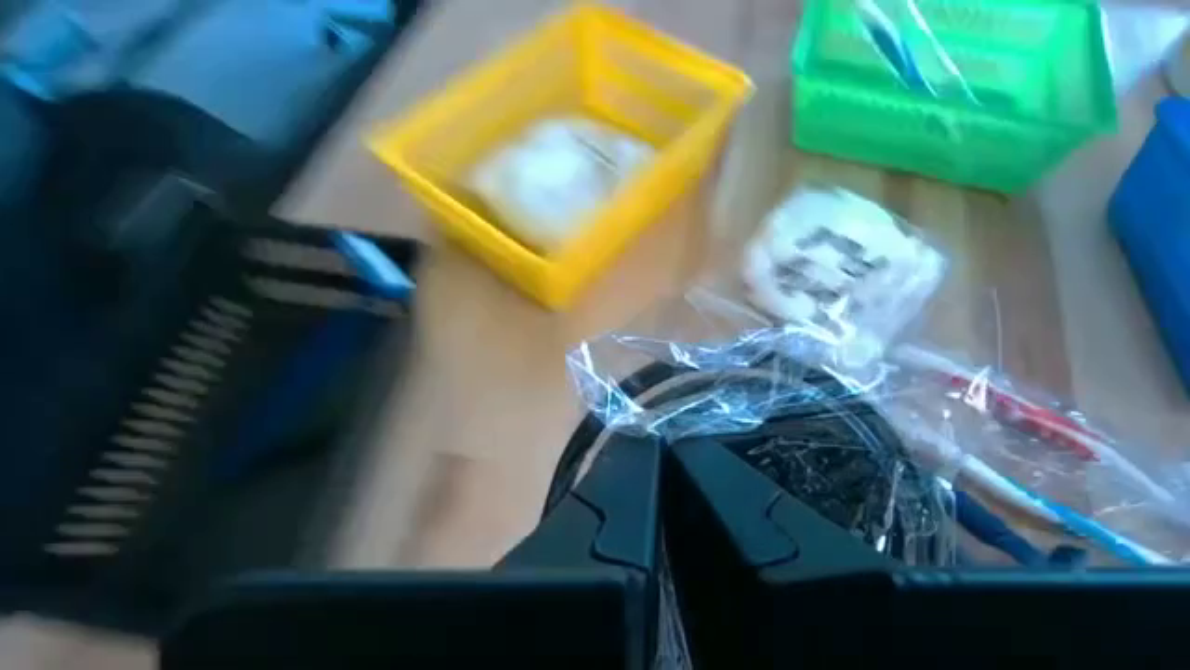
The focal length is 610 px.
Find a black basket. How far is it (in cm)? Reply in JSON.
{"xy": [183, 455], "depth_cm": 25.4}
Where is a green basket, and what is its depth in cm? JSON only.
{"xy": [1027, 49], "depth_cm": 34.9}
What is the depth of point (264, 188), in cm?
32.7
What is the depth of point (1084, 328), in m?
0.285
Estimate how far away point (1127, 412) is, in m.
0.262
